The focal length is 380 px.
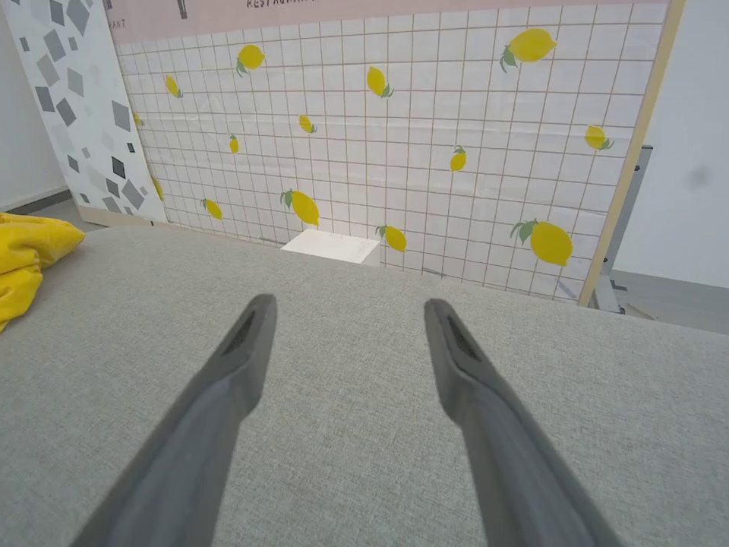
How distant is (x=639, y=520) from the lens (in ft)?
0.574

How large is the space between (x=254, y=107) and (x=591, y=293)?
2.833 ft

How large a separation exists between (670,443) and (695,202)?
32.06 inches

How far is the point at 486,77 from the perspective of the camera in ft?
2.255

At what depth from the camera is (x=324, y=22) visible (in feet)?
2.435

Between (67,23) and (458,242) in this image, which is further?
(67,23)

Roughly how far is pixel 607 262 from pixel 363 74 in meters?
0.691

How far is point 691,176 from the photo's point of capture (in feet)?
2.558

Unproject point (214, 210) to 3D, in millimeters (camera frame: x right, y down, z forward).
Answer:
(-463, -194, 1125)

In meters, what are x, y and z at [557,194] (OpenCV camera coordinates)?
(0.364, -0.150, 0.734)

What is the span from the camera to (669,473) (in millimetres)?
195

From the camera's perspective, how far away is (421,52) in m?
0.706

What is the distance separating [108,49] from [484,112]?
1.029m

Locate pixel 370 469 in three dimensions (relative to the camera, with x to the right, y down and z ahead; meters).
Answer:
(0.003, 0.101, 0.194)

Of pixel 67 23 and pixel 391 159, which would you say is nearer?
pixel 391 159

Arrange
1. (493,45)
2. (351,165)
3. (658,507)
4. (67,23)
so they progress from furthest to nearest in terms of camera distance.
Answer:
(67,23)
(351,165)
(493,45)
(658,507)

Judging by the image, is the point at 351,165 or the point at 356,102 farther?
the point at 351,165

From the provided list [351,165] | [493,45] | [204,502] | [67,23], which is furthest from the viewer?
[67,23]

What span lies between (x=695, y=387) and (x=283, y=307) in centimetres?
29.4

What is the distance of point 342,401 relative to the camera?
0.758 ft

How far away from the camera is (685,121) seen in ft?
2.433

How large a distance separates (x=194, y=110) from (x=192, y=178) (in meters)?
0.208

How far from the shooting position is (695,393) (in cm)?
24.5
